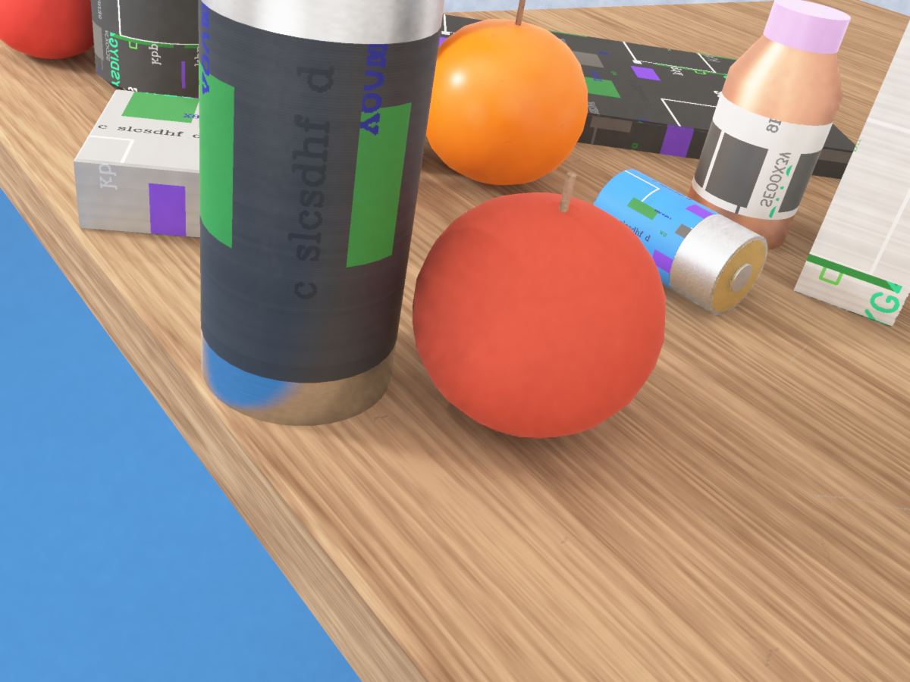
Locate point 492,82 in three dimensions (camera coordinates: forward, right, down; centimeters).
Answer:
(35.2, 1.5, -10.4)

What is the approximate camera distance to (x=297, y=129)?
19.4cm

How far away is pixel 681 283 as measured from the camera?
1.062ft

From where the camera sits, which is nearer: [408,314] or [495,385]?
[495,385]

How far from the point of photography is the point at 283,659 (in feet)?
3.470

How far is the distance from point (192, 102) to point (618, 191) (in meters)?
0.174

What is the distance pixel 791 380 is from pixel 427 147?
20.8cm

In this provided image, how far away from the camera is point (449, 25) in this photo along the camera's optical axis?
0.554m

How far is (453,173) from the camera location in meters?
0.402

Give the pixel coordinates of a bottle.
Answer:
[773,120]

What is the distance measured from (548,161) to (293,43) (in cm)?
20.4

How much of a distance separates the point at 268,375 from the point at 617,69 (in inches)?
14.78

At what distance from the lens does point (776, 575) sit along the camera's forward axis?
8.75 inches

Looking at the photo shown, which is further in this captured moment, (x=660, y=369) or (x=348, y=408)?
(x=660, y=369)

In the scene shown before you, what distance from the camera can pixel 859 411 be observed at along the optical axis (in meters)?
0.291

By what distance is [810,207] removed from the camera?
1.430 ft

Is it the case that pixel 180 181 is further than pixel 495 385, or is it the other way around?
pixel 180 181

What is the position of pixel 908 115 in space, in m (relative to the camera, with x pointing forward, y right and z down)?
(0.308, 0.159, -0.079)
